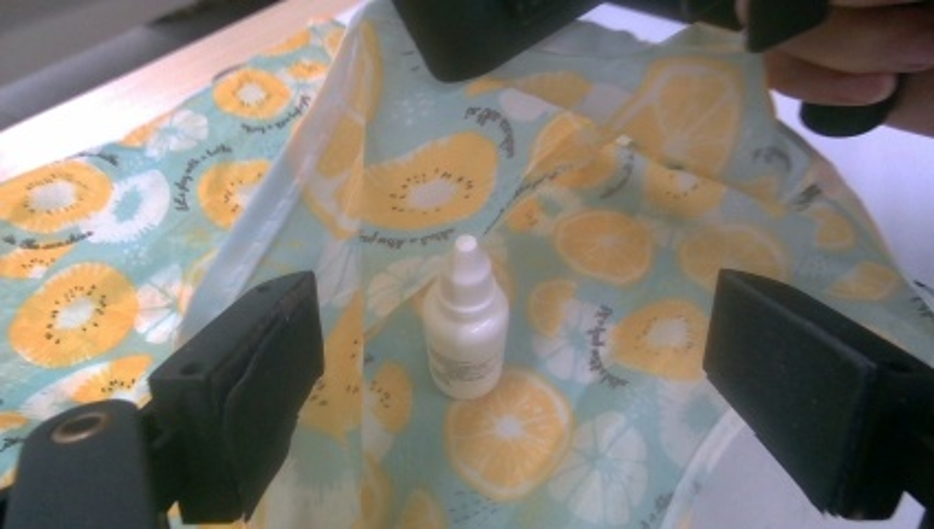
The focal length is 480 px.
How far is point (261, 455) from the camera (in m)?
0.072
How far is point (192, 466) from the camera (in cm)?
6.4
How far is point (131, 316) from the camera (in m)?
0.213
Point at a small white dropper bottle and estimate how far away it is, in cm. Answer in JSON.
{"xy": [465, 320], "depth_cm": 15.7}
